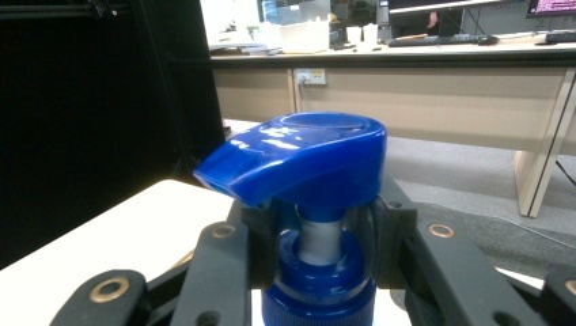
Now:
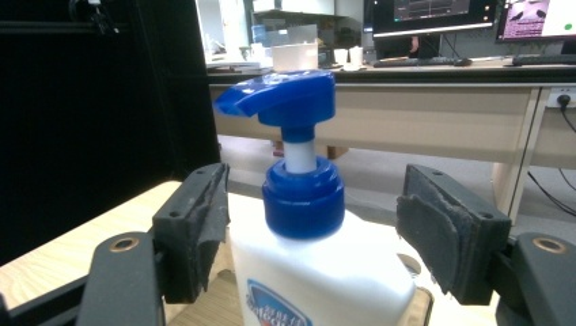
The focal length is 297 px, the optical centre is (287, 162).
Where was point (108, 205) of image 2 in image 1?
[115, 194]
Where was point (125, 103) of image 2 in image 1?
[128, 90]
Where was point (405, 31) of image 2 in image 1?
[424, 6]
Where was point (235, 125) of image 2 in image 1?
[242, 108]
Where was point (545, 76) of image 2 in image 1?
out of view
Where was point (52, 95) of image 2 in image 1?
[51, 83]
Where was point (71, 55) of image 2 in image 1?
[69, 40]
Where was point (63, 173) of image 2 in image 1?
[67, 162]
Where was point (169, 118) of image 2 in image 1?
[173, 104]
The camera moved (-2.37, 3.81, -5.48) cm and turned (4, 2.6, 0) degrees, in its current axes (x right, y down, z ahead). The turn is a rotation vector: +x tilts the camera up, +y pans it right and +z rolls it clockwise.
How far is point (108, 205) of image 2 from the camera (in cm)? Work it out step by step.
In image 1: (115, 194)
Lens distortion: small
With the camera's turn undone = (115, 194) rotated by (-4, -2.6, 0) degrees = (95, 216)
Shift in x = 95 − 108 = -13 px
Pixels from centre = 95 − 287 = -192 px
Depth = (focal length × move right − pixels from centre × move ahead) ÷ shift = (297 × (-2.37) − (-192) × (-5.48)) ÷ (-13) = (-703.89 − 1052.16) ÷ (-13) = -1756.05 ÷ (-13) = 135.1 cm
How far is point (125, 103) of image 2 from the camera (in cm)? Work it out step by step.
In image 1: (128, 90)
Lens distortion: small
With the camera's turn undone = (128, 90) rotated by (-4, -2.6, 0) degrees = (113, 110)
Shift in x = 113 − 125 = -12 px
Pixels from centre = 113 − 287 = -174 px
Depth = (focal length × move right − pixels from centre × move ahead) ÷ shift = (297 × (-2.37) − (-174) × (-5.48)) ÷ (-12) = (-703.89 − 953.52) ÷ (-12) = -1657.41 ÷ (-12) = 138.1 cm
